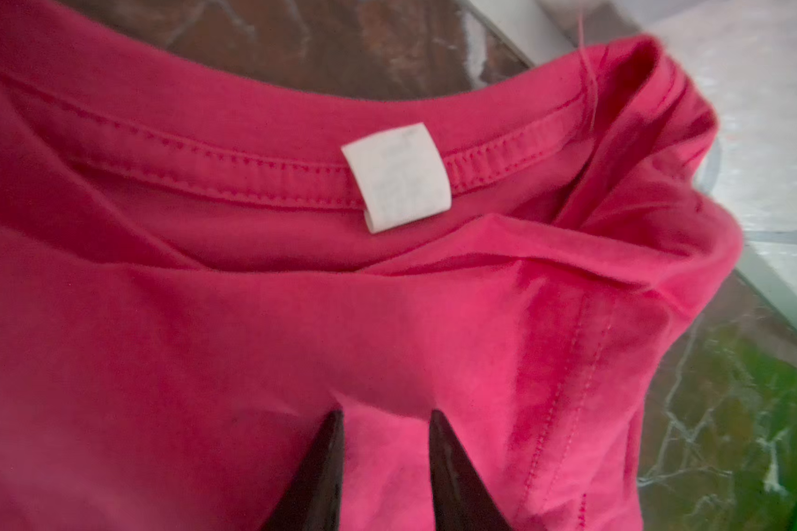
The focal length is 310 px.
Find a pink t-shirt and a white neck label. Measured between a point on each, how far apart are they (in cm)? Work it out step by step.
Pink t-shirt: pixel (179, 301), depth ~ 7.5 cm
White neck label: pixel (394, 160), depth ~ 9.0 cm
Offset across the image ~ 6.3 cm
Depth offset = 9.0 - 7.5 = 1.5 cm
Straight-line distance = sqrt(offset across the image**2 + depth offset**2) = sqrt(6.3**2 + 1.5**2) = 6.5 cm
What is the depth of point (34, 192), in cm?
6.3
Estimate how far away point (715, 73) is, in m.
0.125
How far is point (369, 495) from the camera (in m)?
0.101
